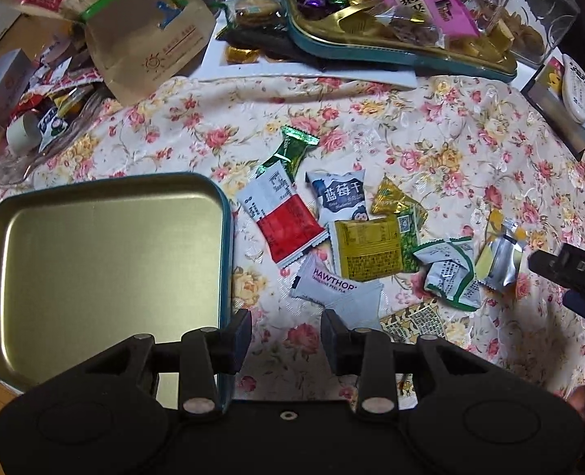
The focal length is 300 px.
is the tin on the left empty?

yes, it's empty

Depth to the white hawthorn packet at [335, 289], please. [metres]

0.216 m.

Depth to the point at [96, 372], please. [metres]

0.067 m.

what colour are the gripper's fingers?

black

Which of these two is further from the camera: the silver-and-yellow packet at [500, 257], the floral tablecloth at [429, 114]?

The floral tablecloth.

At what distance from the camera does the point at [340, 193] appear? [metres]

0.229 m.

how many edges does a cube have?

twelve

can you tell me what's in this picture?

a robot gripper is over a flowery tablecloth with a bunch of small colourful packets scattered on it, next to an empty tin, with more clutter around the edges.

